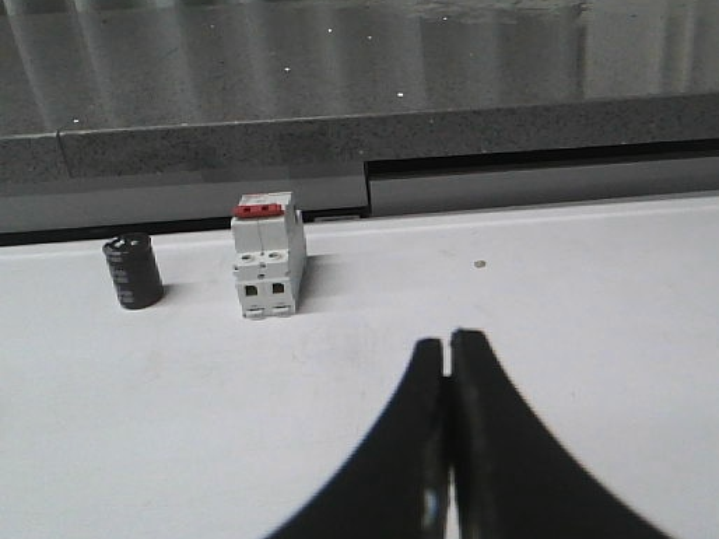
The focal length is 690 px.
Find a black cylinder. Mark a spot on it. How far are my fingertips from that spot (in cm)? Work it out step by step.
Where the fingertips would meet: pixel (460, 388), depth ≈ 11.7 cm
Black cylinder: pixel (133, 273), depth ≈ 47.4 cm
Ahead = object depth - fingertip depth = 47.4 - 11.7 = 35.7 cm
Right of the fingertips ≈ -21.4 cm
Down from the fingertips ≈ 1.9 cm
Total distance = √(ahead² + right² + down²) = √(35.7² + (-21.4)² + 1.9²) = 41.7 cm
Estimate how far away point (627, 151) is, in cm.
59.6
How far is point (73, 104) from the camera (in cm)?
59.9
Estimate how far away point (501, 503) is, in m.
0.068
